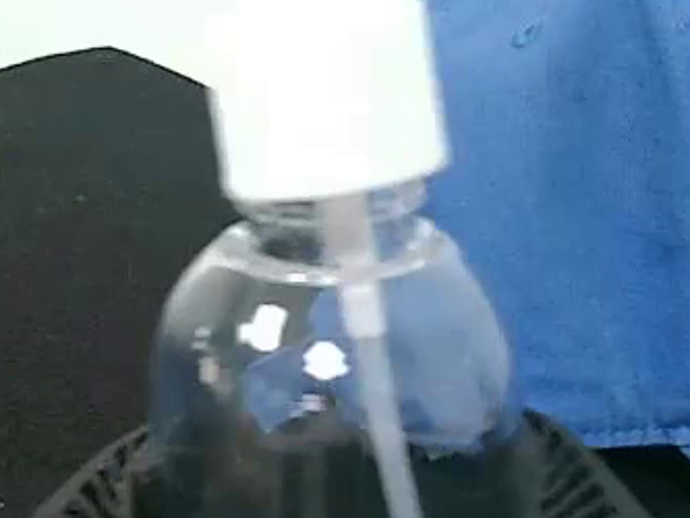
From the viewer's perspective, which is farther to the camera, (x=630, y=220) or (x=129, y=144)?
(x=129, y=144)

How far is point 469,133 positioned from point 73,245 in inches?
5.85

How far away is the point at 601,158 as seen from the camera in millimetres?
201

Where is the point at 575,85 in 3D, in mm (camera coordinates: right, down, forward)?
(50, -37, 203)

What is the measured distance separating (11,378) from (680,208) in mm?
164

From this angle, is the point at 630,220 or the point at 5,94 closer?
the point at 630,220

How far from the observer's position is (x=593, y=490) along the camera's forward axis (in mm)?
107

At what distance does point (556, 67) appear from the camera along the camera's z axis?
0.204 meters

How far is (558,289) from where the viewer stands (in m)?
0.203

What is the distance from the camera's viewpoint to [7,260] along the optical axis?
29.1 cm

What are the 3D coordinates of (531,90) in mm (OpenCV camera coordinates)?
(41, -37, 205)

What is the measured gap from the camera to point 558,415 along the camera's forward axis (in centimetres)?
20.2

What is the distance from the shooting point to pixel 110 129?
38.9 cm

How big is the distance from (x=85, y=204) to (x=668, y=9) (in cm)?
20.6

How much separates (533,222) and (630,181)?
0.072ft

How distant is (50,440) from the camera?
0.216m

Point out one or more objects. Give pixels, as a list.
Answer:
- clear bottle (330, 365)

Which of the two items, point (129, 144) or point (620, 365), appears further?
point (129, 144)
